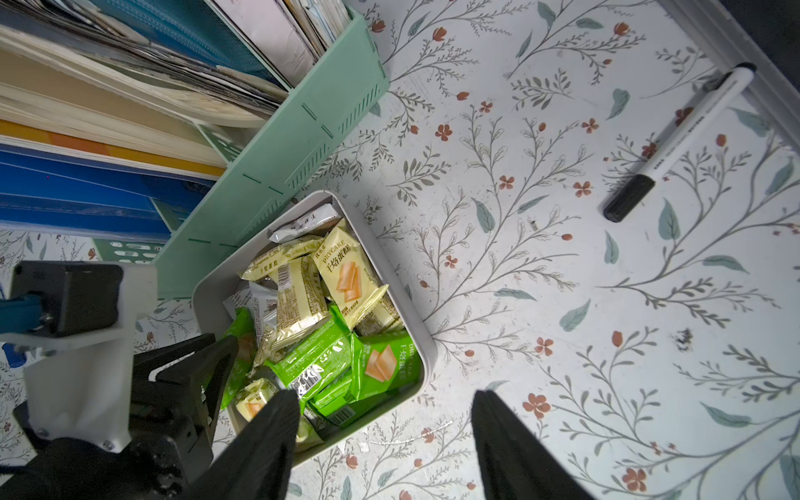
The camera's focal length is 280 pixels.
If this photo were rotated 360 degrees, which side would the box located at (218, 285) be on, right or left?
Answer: left
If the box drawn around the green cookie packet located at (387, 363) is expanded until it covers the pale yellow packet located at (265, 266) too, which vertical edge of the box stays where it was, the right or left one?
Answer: right
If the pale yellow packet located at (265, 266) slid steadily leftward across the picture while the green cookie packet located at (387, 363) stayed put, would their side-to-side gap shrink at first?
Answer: no
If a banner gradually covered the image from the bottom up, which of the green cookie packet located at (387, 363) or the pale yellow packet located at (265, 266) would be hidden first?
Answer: the green cookie packet
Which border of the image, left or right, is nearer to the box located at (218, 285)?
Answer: left
